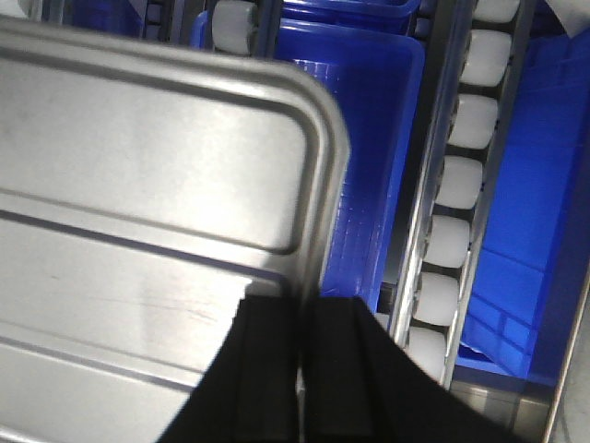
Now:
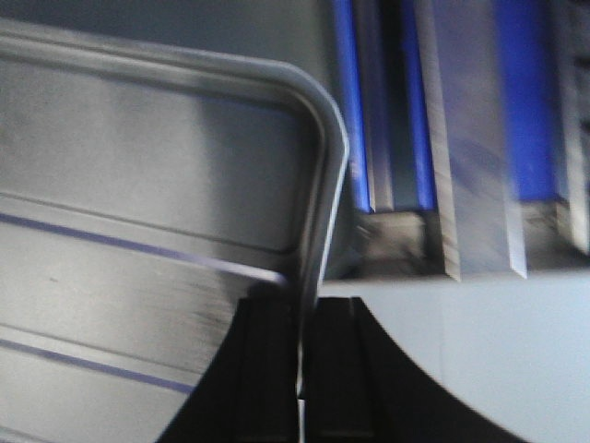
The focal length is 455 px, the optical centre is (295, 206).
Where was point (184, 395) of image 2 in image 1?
[185, 395]
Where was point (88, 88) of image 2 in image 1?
[91, 87]
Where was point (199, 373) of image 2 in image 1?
[200, 373]
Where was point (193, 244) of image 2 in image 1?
[194, 241]
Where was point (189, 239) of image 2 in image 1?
[191, 237]
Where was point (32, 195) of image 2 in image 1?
[35, 193]
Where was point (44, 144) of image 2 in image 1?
[47, 143]
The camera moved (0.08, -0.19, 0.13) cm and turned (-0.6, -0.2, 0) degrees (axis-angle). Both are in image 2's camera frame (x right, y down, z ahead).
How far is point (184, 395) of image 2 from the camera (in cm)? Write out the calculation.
In image 1: (185, 395)
Lens distortion: small
Corrected for the turn = (185, 395) rotated by (0.6, 0.2, 0) degrees = (187, 389)
Shift in y = 389 - 395 = -6 px, too small to triangulate
Depth ~ 13.9 cm
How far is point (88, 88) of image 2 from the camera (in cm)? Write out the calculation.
In image 1: (91, 87)
Lens distortion: small
Corrected for the turn = (91, 87) rotated by (0.6, 0.2, 0) degrees = (92, 82)
Shift in y = 82 - 88 = -6 px, too small to triangulate
Depth ~ 12.3 cm
